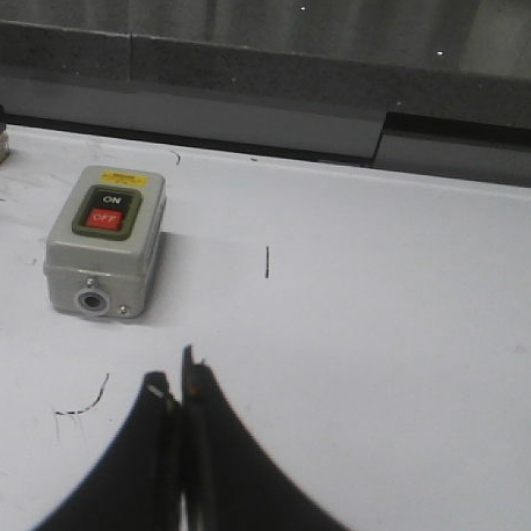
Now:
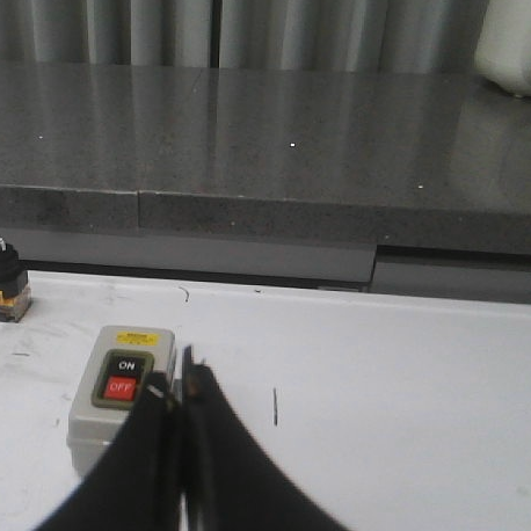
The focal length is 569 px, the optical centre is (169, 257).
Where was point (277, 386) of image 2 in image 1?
[270, 245]
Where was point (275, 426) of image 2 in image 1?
[266, 278]
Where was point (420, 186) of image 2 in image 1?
[439, 52]
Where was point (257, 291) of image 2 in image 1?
[254, 159]
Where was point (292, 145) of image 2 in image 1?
[302, 9]
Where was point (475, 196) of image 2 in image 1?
[497, 64]
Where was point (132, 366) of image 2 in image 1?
[118, 201]
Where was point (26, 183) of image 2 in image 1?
[6, 18]
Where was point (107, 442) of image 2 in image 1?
[87, 271]
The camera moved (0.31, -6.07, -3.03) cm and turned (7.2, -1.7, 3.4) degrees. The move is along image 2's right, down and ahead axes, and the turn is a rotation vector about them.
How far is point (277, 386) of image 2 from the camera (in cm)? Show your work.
Match in image 1: (270, 245)
Lens distortion: small
With the camera's turn undone = (270, 245) rotated by (-7.2, 1.7, -3.4) degrees = (289, 310)
Parallax in y = 310 - 386 = -76 px
Pixels from centre = 310 - 257 = 53 px
Depth = (focal length · move down - pixels from centre · move ahead) / parallax = (569 · (-6.07) - 53 · (-3.03)) / (-76) = (-3453.83 - (-160.59)) / (-76) = -3293.24 / (-76) = 43.3 cm
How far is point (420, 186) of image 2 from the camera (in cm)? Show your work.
Match in image 1: (439, 52)
Lens distortion: small
With the camera's turn undone = (439, 52) rotated by (-7.2, 1.7, -3.4) degrees = (439, 112)
Parallax in y = 112 - 186 = -74 px
Pixels from centre = 112 - 257 = -145 px
Depth = (focal length · move down - pixels from centre · move ahead) / parallax = (569 · (-6.07) - (-145) · (-3.03)) / (-74) = (-3453.83 - 439.35) / (-74) = -3893.18 / (-74) = 52.6 cm
